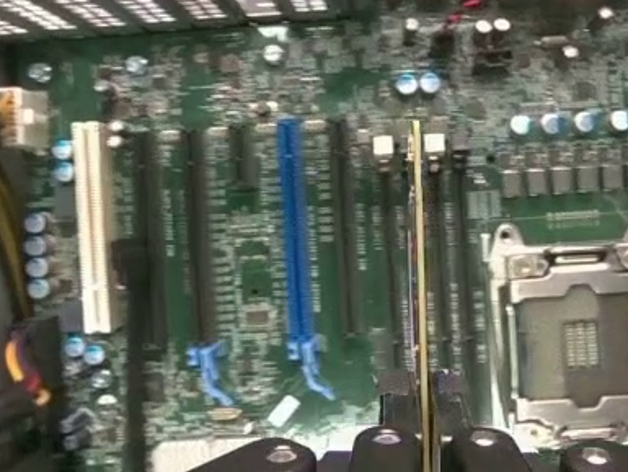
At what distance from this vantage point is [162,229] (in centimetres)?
28.0

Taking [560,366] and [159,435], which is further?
[159,435]

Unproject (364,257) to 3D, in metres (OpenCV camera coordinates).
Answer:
(0.022, 0.009, 0.272)

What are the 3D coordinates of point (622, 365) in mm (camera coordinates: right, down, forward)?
(129, 54, 259)

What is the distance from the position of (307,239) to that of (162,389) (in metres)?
0.090

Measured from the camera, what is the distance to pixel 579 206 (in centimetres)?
26.0

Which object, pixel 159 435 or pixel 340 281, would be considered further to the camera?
pixel 159 435

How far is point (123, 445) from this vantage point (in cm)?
28.8

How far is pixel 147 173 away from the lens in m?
0.277

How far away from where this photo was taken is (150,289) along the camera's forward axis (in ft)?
0.904

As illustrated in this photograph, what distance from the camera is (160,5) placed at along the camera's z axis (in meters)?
0.241

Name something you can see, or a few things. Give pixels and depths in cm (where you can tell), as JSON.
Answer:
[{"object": "empty processor socket", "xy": [579, 343], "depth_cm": 26.1}, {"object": "ram", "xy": [420, 286]}]

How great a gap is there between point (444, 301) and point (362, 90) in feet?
0.312

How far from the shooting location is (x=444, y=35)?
24.5 centimetres

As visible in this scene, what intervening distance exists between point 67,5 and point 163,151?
6.8cm

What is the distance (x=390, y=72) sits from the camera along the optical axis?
0.267m

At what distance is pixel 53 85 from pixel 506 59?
19.3cm

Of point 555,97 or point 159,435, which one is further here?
point 159,435
